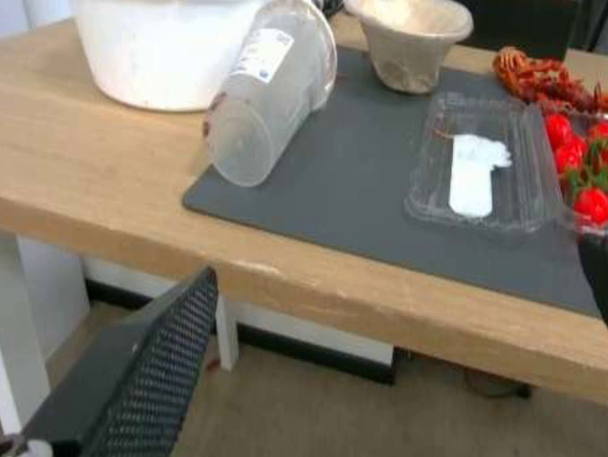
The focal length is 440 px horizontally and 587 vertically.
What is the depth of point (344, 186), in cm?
36.3
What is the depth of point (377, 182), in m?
0.371
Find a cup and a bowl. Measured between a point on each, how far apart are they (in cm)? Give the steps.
Cup: at (279, 80), depth ≈ 34.1 cm
Bowl: at (162, 8), depth ≈ 37.4 cm
Difference across the image ≈ 11.9 cm
Depth difference = 37.4 − 34.1 = 3.3 cm
Straight-line distance = √(difference across the image² + depth difference²) = √(11.9² + 3.3²) = 12.3 cm
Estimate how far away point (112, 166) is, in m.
0.354
